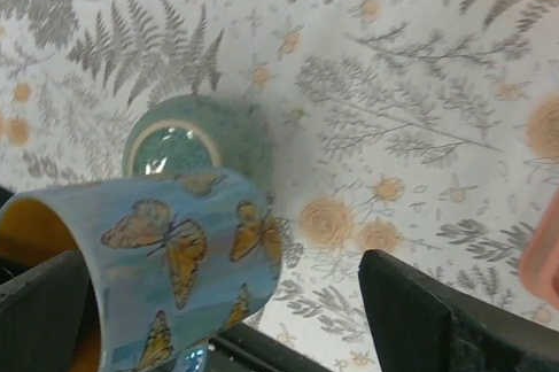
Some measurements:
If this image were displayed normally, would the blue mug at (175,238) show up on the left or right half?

left

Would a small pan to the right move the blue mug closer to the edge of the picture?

yes

